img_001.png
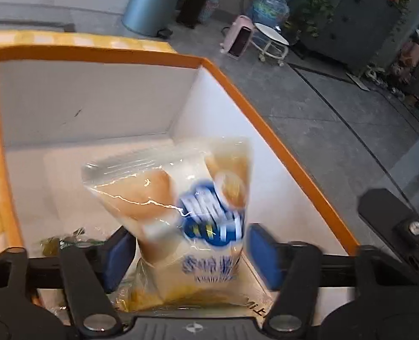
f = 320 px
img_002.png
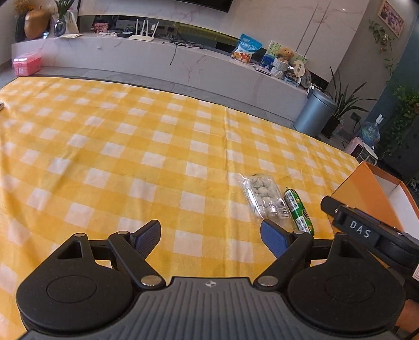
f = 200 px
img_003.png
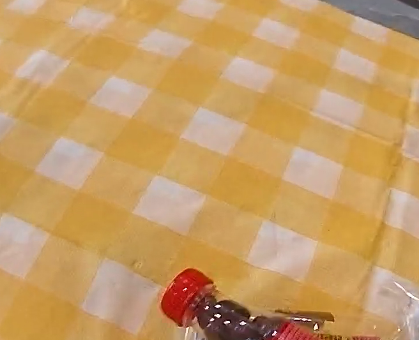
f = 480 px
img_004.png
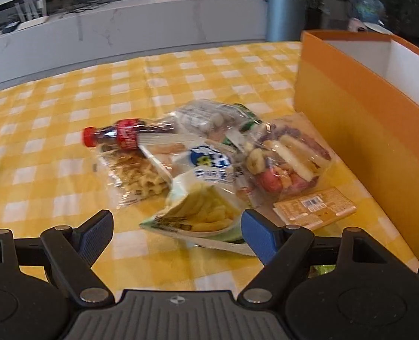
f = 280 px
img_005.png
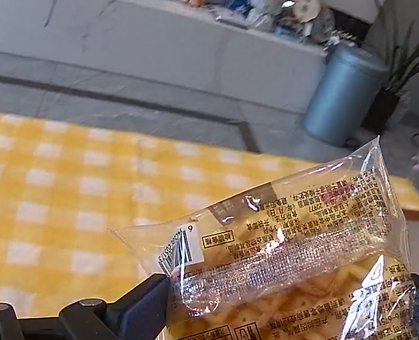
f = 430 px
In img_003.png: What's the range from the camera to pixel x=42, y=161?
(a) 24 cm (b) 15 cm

(a) 24 cm

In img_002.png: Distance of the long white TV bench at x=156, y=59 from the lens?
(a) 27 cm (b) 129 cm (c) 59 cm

(b) 129 cm

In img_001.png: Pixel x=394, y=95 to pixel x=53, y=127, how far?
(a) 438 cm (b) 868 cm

(a) 438 cm

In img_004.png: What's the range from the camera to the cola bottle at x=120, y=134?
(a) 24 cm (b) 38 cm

(a) 24 cm

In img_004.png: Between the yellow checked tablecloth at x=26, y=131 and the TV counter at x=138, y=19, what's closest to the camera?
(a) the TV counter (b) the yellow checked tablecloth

(b) the yellow checked tablecloth

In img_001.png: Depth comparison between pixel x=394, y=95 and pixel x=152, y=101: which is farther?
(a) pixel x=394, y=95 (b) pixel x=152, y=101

(a) pixel x=394, y=95

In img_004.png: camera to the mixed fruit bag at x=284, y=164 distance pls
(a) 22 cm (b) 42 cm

(a) 22 cm

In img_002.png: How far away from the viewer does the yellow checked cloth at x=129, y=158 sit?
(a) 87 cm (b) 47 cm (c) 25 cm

(c) 25 cm

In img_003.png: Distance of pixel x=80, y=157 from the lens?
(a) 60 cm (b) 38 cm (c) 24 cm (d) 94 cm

(c) 24 cm

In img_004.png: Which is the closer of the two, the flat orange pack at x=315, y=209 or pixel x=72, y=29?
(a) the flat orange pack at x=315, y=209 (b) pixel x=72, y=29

(a) the flat orange pack at x=315, y=209

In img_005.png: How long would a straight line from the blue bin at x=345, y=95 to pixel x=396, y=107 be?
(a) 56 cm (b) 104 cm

(a) 56 cm

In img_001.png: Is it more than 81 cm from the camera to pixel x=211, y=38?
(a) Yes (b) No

(a) Yes

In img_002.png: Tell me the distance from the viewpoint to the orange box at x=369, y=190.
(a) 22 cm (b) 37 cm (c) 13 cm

(a) 22 cm

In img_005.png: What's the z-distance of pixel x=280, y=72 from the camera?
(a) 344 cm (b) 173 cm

(b) 173 cm

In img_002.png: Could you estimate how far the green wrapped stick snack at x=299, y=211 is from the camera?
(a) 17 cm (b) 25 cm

(b) 25 cm

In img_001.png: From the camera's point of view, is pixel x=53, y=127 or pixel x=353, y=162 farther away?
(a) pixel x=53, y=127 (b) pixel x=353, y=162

(b) pixel x=353, y=162

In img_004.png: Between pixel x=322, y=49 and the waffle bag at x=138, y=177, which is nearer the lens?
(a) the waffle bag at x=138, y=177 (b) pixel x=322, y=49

(a) the waffle bag at x=138, y=177

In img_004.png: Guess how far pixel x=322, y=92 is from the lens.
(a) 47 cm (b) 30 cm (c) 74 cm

(b) 30 cm

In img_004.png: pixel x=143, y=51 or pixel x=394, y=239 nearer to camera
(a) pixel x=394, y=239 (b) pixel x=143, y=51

(a) pixel x=394, y=239

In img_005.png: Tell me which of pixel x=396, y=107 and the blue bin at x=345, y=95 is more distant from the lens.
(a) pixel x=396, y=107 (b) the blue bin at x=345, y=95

(a) pixel x=396, y=107

